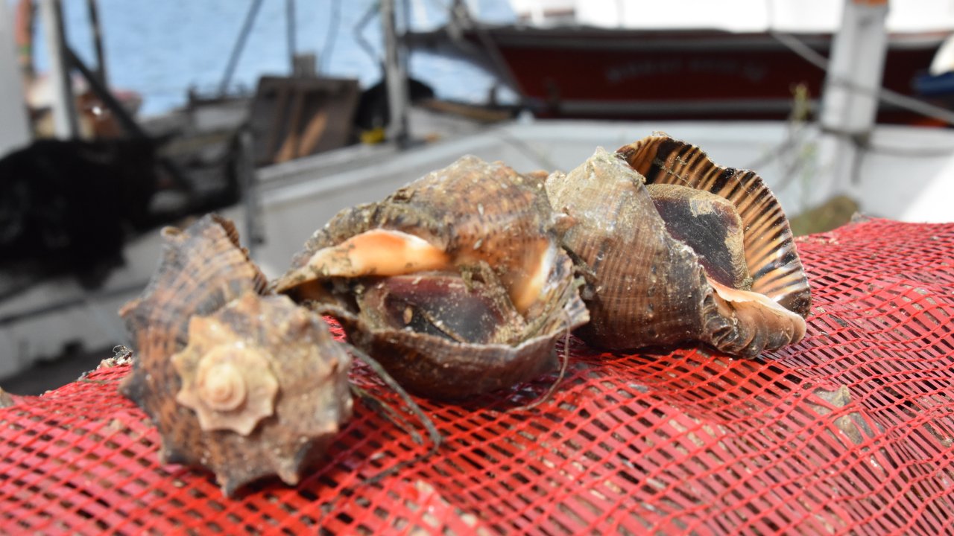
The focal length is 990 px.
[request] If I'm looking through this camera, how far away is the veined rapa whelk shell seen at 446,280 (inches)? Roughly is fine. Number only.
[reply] 11
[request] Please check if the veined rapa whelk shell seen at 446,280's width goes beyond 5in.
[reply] No
